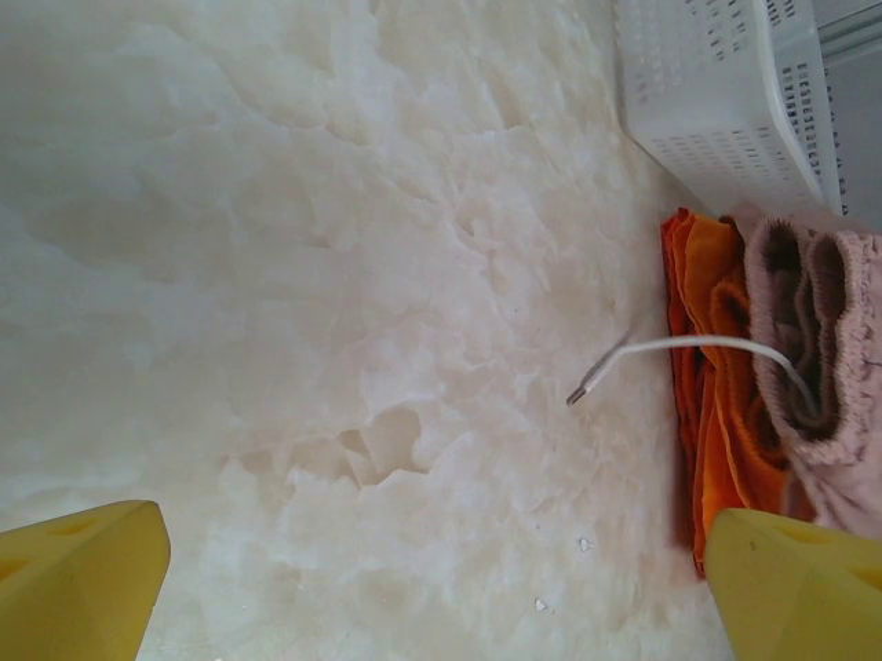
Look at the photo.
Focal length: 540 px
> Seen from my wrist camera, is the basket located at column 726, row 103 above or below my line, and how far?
Move 0.054 m up.
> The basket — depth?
Close to 0.344 m.
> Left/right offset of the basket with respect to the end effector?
Probably 0.186 m to the right.
